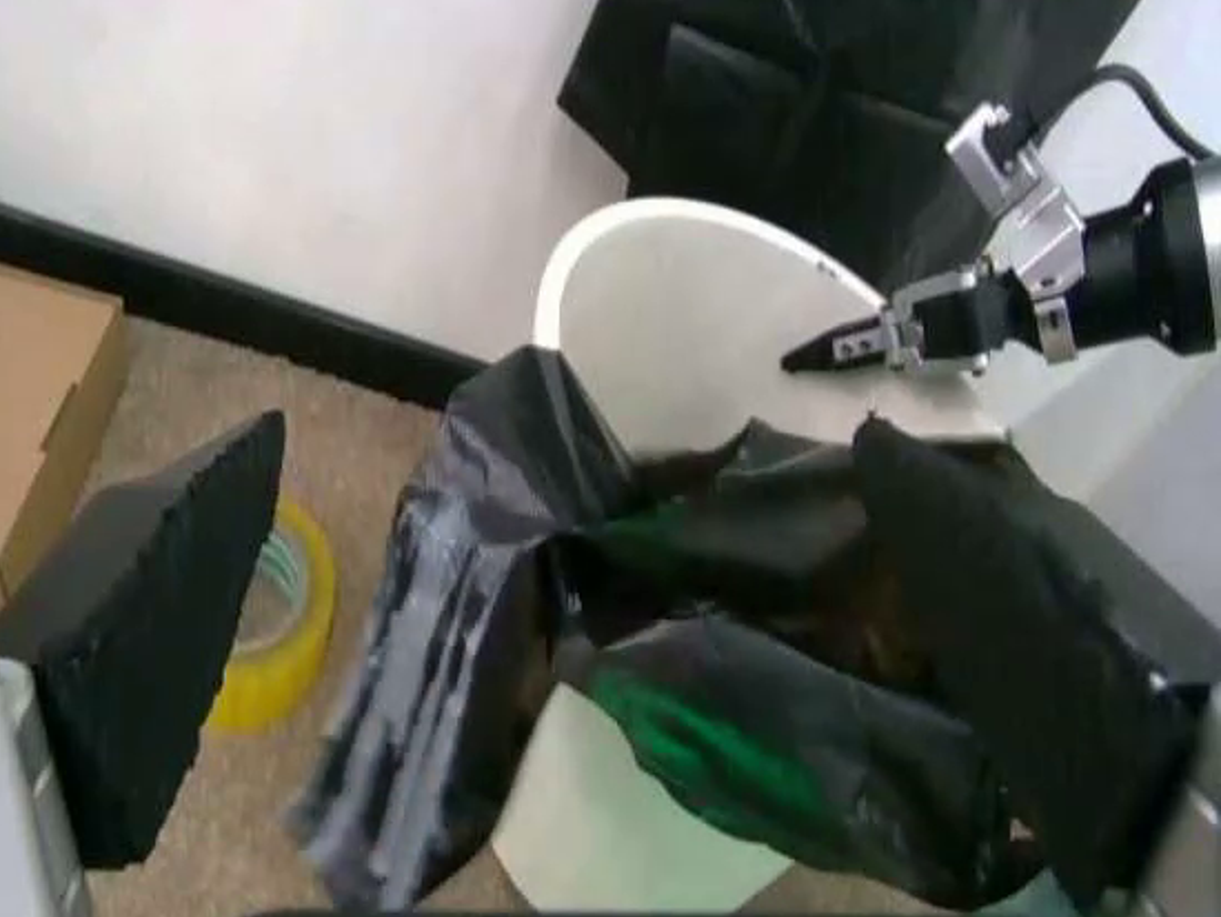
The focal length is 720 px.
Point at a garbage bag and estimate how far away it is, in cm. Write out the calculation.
Pixel: (784, 56)
Edges: (562, 93), (1064, 93)
Size in pixels = 1064 − 562 = 502 px
True size ≈ 31.6 cm
Distance from the camera = focal length × true size ÷ size in pixels = 720 × 31.6 ÷ 502 = 45.3 cm
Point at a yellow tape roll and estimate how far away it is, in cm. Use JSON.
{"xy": [271, 676], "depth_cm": 41.6}
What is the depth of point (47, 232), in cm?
52.1
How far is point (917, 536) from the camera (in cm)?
10.3
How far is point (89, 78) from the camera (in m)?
0.48
